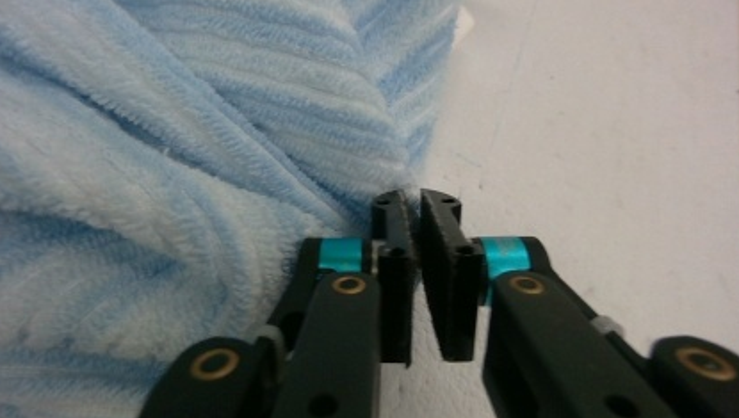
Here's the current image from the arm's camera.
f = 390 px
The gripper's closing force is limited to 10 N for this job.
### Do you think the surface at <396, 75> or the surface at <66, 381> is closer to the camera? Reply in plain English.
From the camera's viewpoint, the closer of the surface at <396, 75> and the surface at <66, 381> is the surface at <66, 381>.

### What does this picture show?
A black robot gripper with teal bands is next to a light blue, fluffy towel lying rumpled on a white surface.

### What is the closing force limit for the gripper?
The closing force limit is 10 N.

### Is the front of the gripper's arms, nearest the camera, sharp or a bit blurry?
A bit blurry

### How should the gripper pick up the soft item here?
Pinch a fold or edge, then lift slowly

